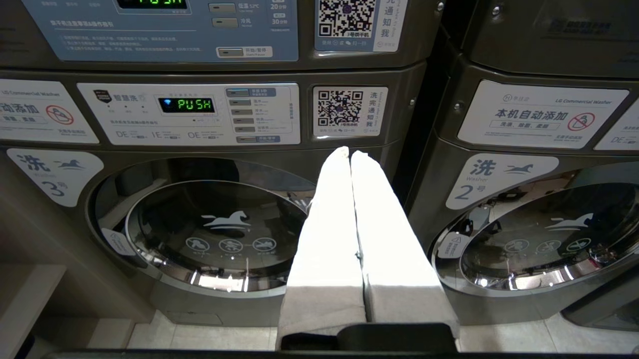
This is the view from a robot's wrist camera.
the QR sticker @ (349, 110)_width - 102 mm
the QR sticker @ (349, 110) depth - 466 mm
